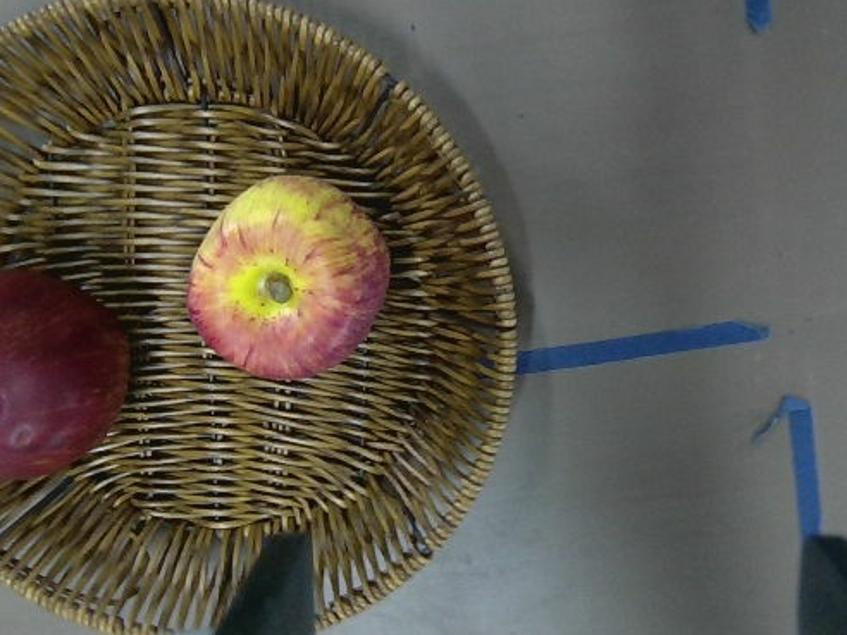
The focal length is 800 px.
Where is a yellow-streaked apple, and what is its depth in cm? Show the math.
Location: (290, 271)
Opposite edges: (233, 364), (346, 195)
Apparent size = sqrt((346 - 233)^2 + (364 - 195)^2) = 203 px
Real size: about 6.9 cm
Distance = focal length * real size / apparent size = 800 * 6.9 / 203 = 27.2 cm
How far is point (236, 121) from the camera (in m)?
0.319
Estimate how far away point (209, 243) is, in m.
0.264
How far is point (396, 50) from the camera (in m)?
0.321
